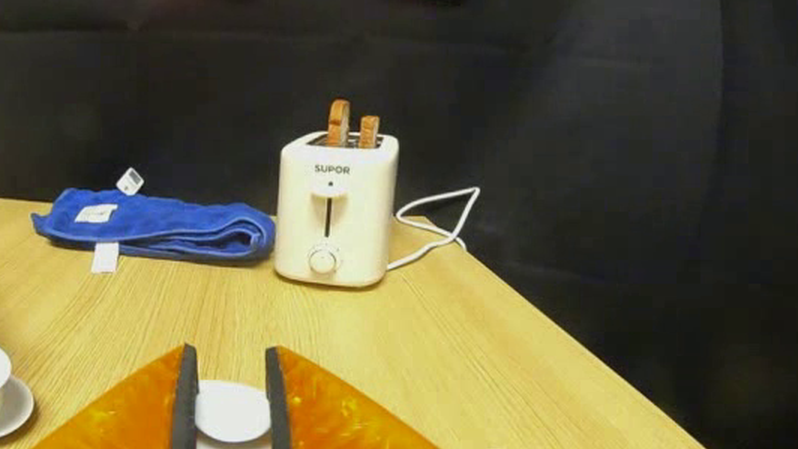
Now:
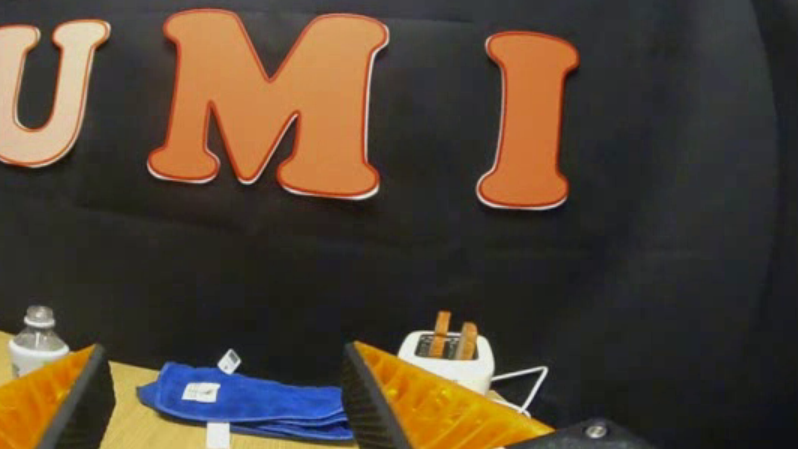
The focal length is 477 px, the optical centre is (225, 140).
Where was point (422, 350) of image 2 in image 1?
[317, 141]
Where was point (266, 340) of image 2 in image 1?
[158, 142]
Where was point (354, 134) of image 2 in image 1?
out of view
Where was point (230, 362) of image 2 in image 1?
[131, 182]
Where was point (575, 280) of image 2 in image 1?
[492, 76]
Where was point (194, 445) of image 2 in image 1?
[77, 269]
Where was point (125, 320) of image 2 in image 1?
[18, 136]
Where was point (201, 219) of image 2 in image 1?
[83, 24]
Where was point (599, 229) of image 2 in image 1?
[515, 25]
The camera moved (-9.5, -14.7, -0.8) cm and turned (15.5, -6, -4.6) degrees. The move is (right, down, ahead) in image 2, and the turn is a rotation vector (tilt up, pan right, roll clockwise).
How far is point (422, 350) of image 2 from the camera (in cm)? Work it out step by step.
In image 1: (317, 141)
Lens distortion: too large to triangulate
Depth by eye ≈ 52.1 cm
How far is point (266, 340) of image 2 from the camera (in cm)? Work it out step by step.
In image 1: (158, 142)
Lens distortion: too large to triangulate
Depth by eye ≈ 67.3 cm
